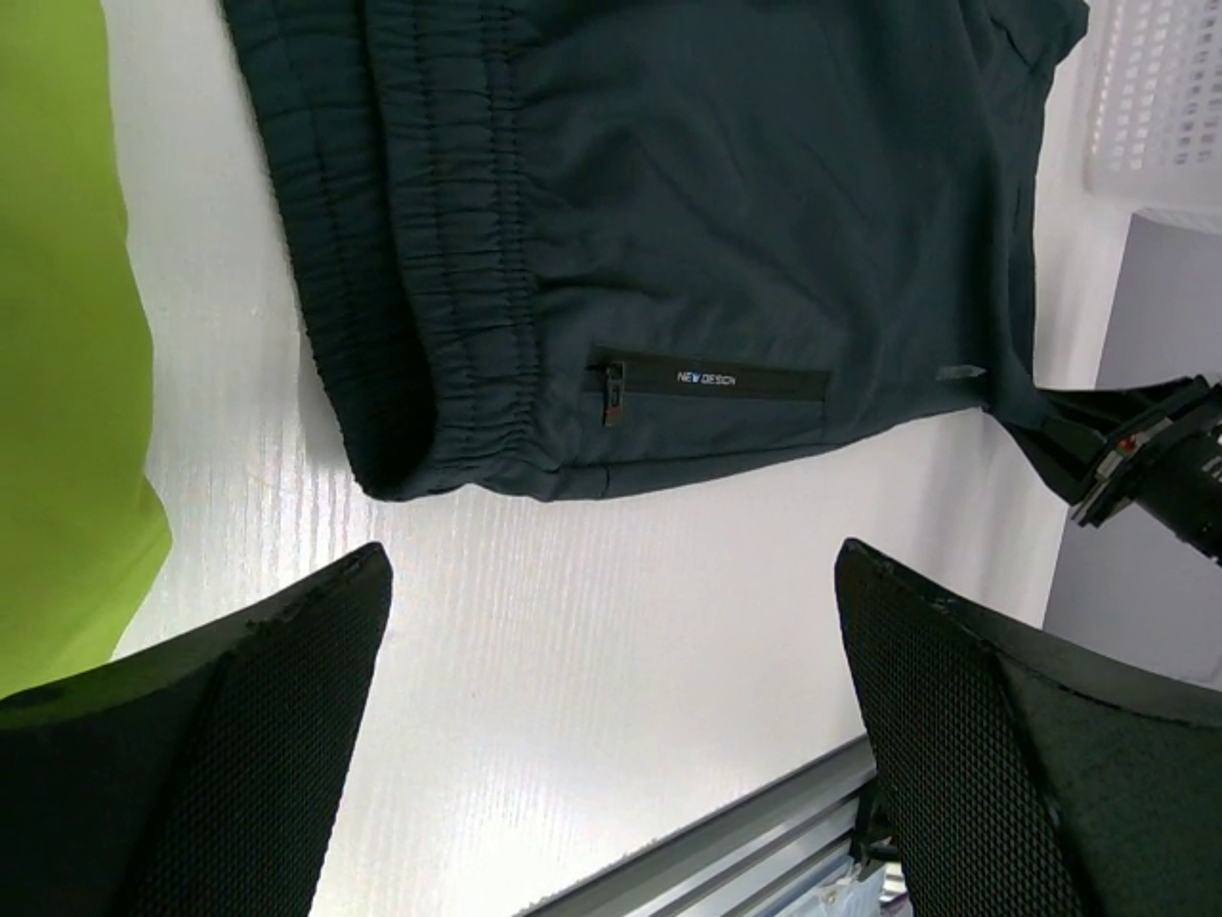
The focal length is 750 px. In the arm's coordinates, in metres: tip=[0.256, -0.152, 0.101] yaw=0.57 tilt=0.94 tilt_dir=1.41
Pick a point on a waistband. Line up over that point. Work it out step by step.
Waistband: pixel (411, 249)
Going straight down, the gripper lands at: (440, 486)
Gap right in the picture ≈ -0.001 m
Gap up in the picture ≈ 0.060 m
Picture right, in the arm's axes = (cos(yaw), sin(yaw)) = (cos(0.57), sin(0.57)) = (0.842, 0.540)
Picture up, in the arm's axes = (-sin(yaw), cos(yaw)) = (-0.540, 0.842)
Move = gap right · picture right + gap up · picture up = -0.001 · (0.842, 0.540) + 0.060 · (-0.540, 0.842) = (-0.033, 0.050) m
New position = tip + move = (0.256, -0.152) + (-0.033, 0.050) = (0.223, -0.102) m
Distance to move = √((-0.033)² + 0.050²) = 0.060 m
Lined up already (within 0.02 m)? 0.060 ≥ 0.02, so no
